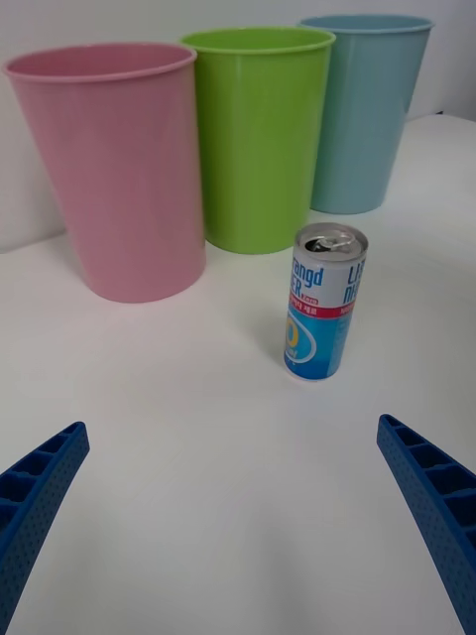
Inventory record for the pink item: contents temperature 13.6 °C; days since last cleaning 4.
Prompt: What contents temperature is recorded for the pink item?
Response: 13.6 °C

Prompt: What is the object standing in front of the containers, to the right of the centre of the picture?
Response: An opened drink can

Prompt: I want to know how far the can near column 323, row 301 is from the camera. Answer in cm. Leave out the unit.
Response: 28.6

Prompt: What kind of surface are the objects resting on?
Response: A plain white surface

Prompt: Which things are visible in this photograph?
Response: A pink bin, a green bin, a light blue bin, an opened drink can and two blue gripper fingers are visible.

